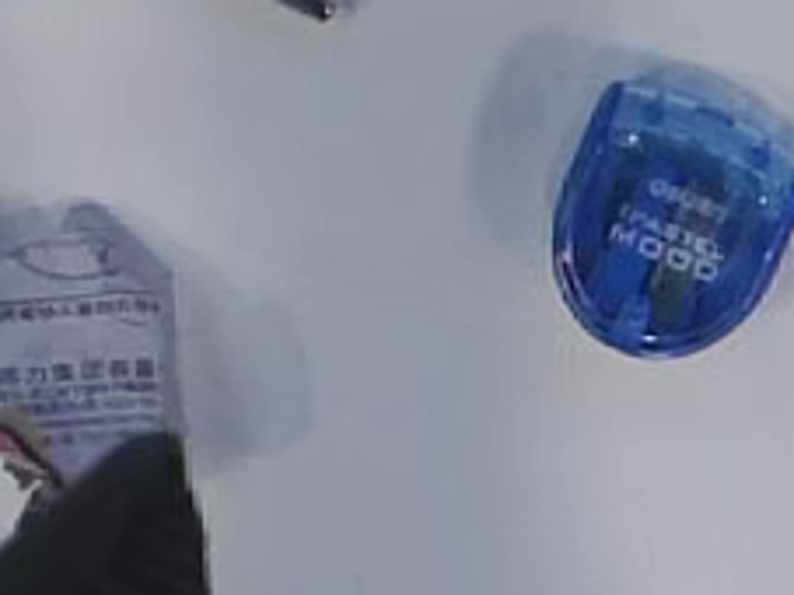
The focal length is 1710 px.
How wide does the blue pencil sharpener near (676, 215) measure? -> My estimate is 3.7 centimetres.
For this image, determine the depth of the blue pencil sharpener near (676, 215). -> It's about 26.7 centimetres away.
